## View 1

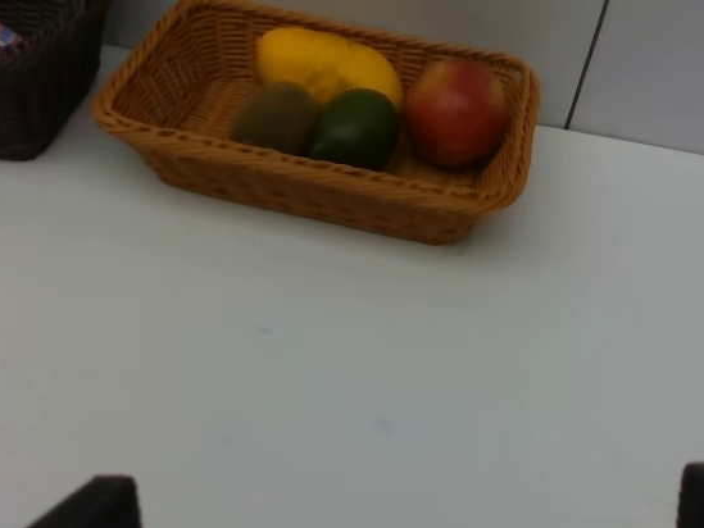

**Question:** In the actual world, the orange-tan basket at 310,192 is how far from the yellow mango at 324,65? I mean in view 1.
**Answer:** approximately 132mm

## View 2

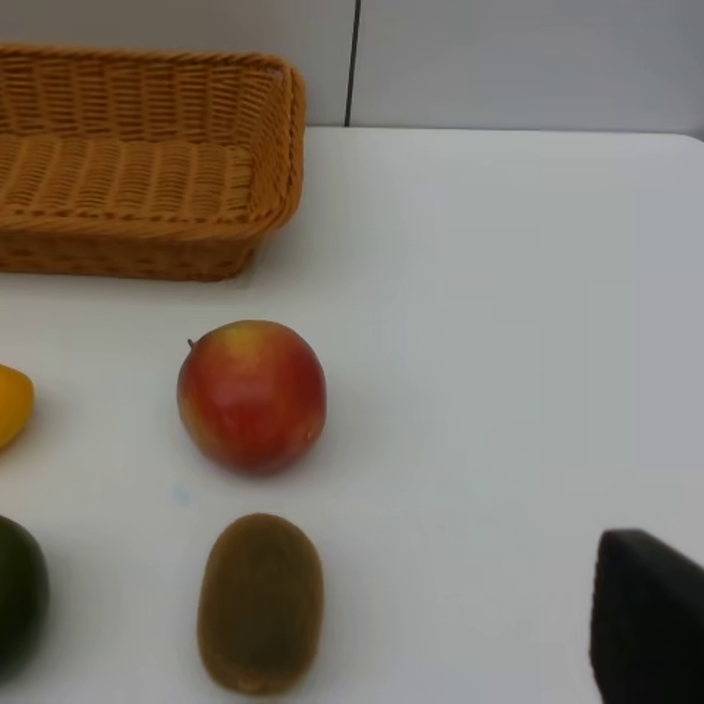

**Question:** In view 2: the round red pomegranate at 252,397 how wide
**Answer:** approximately 73mm

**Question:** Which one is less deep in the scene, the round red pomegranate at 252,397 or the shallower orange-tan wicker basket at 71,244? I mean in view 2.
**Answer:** the round red pomegranate

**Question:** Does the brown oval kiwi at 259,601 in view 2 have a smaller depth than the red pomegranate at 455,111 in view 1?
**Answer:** yes

